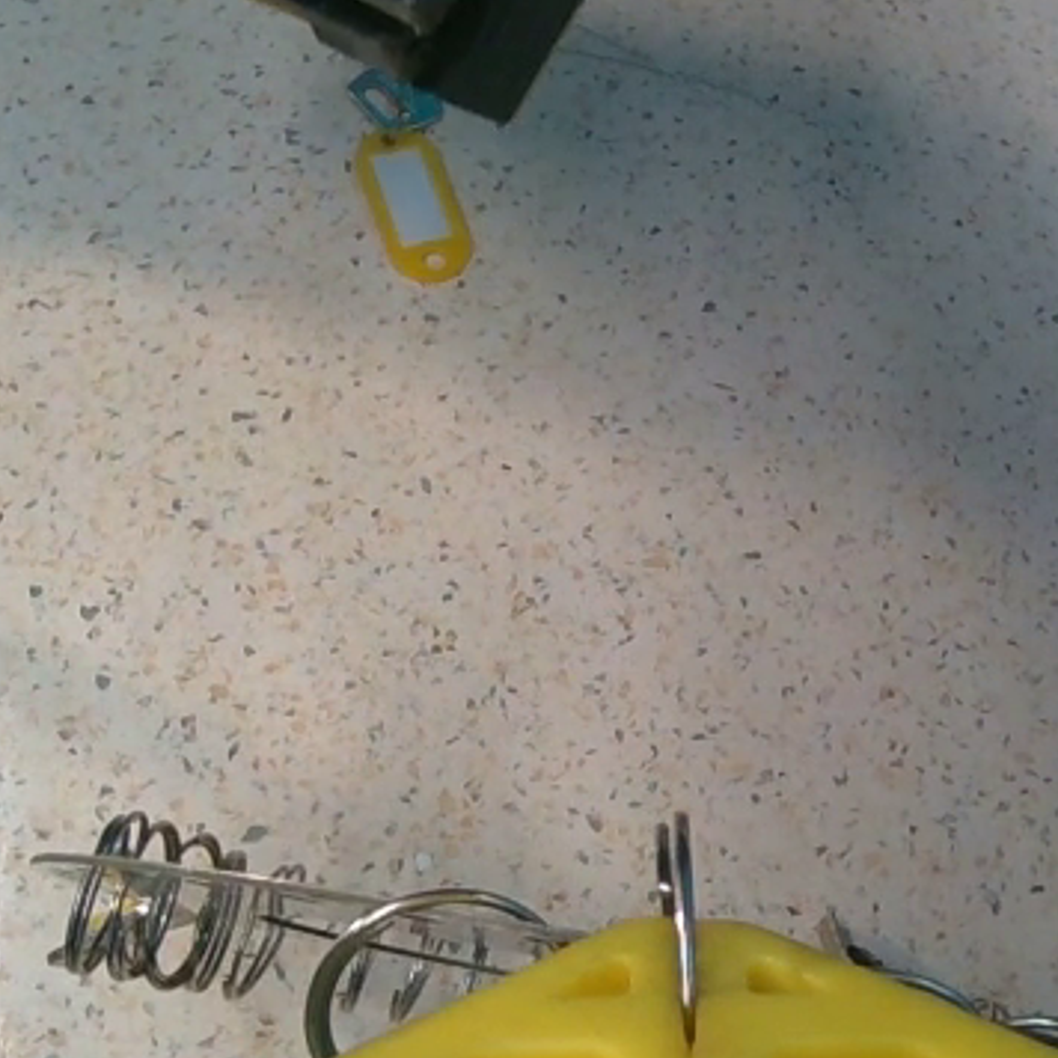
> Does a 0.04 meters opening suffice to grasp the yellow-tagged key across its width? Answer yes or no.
Yes
